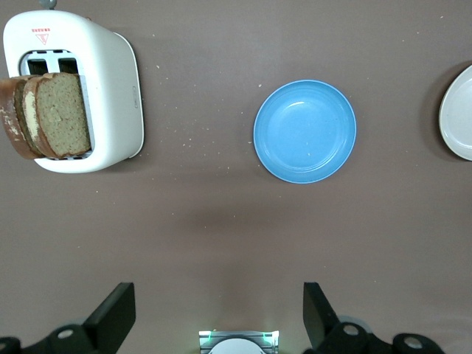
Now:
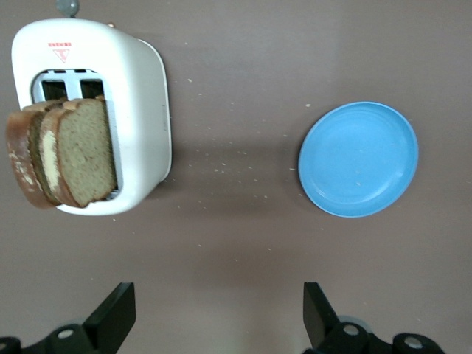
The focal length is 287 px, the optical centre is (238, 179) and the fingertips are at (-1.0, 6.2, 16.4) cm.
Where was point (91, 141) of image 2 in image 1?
[66, 106]
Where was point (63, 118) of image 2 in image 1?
[41, 83]
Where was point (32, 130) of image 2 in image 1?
[17, 92]
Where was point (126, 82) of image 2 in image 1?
[95, 60]
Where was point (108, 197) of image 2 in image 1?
[83, 156]
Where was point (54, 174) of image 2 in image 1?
[34, 126]
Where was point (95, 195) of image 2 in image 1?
[70, 150]
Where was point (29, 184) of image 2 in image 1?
[15, 135]
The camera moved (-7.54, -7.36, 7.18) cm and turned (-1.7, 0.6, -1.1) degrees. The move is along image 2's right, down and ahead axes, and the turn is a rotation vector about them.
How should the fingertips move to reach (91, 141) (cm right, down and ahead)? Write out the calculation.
Same point in image 1: (66, 106)
Lens distortion: small
Corrected for the turn = (66, 106) rotated by (1.7, -0.6, 1.1) degrees = (62, 93)
Disparity in y = 93 − 141 = -48 px
Pixels from centre = 93 − 179 = -86 px
Depth = (focal length × move down − pixels from centre × move ahead) ÷ disparity = (287 × (-7.36) − (-86) × 7.18) ÷ (-48) = (-2112.32 − (-617.48)) ÷ (-48) = -1494.84 ÷ (-48) = 31.1 cm
Right of the camera ≈ -16.1 cm
Down from the camera ≈ -4.2 cm
Offset = (right, down, depth) − fingertips = (-16.1, -4.2, 31.1) − (-1.0, 6.2, 16.4) = (-15.1, -10.4, 14.7) cm
Would the fingertips close on that exact spot? no
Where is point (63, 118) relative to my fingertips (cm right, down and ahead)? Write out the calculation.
Same point in image 1: (41, 83)
Lens distortion: small
Corrected for the turn = (41, 83) rotated by (1.7, -0.6, 1.1) degrees = (36, 69)
Disparity in y = 69 − 118 = -49 px
Pixels from centre = 69 − 179 = -110 px
Depth = (focal length × move down − pixels from centre × move ahead) ÷ disparity = (287 × (-7.36) − (-110) × 7.18) ÷ (-49) = (-2112.32 − (-789.8)) ÷ (-49) = -1322.52 ÷ (-49) = 27.0 cm
Right of the camera ≈ -16.7 cm
Down from the camera ≈ -5.8 cm
Offset = (right, down, depth) − fingertips = (-16.7, -5.8, 27.0) − (-1.0, 6.2, 16.4) = (-15.7, -12.0, 10.6) cm
Would the fingertips close on that exact spot? no
